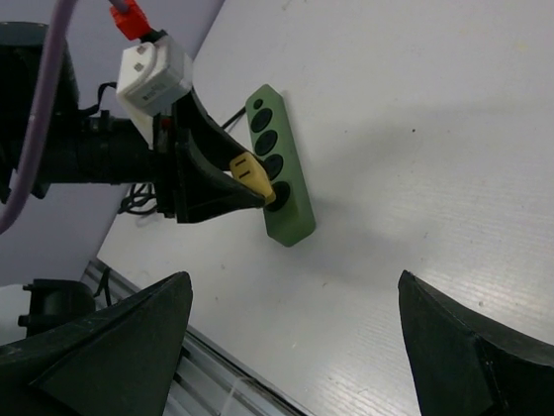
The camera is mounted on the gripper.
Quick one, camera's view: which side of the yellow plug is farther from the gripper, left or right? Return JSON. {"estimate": "left"}
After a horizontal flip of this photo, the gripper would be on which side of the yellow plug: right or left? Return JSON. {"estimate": "left"}
